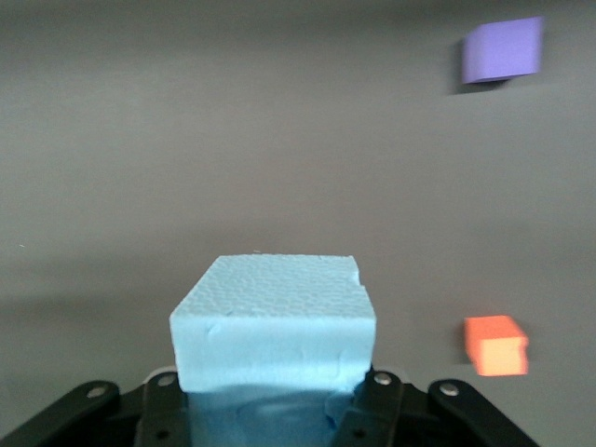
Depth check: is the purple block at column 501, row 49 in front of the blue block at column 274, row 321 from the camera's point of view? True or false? false
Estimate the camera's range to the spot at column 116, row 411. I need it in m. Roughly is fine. Approximately 0.11 m.
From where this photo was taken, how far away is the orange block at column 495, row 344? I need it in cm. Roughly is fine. The depth is 51 cm.
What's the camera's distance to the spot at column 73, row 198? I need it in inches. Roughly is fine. Estimated at 23 in.
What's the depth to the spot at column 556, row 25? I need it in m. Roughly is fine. The depth is 0.45 m.
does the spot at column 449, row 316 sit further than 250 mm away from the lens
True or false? true
